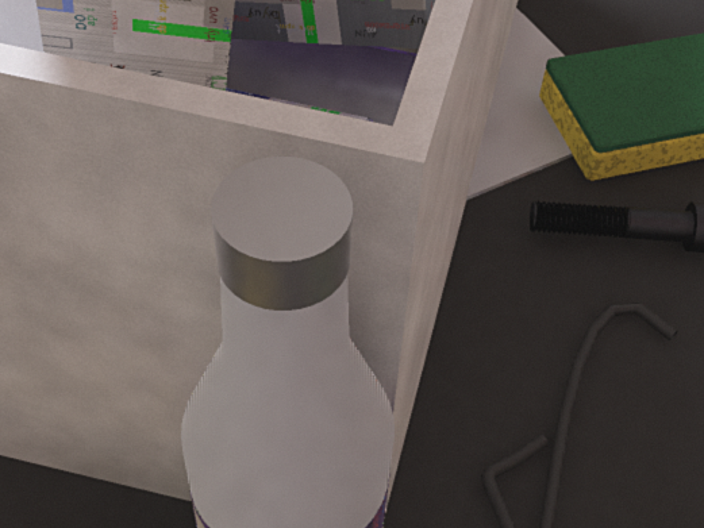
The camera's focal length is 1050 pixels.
pixel 260,146–the bottle @ 288,431 distance	7.1 centimetres
sensor-to-bottle @ 288,431 distance	26.3 centimetres
camera-to-sponge @ 656,104 distance	55.0 centimetres
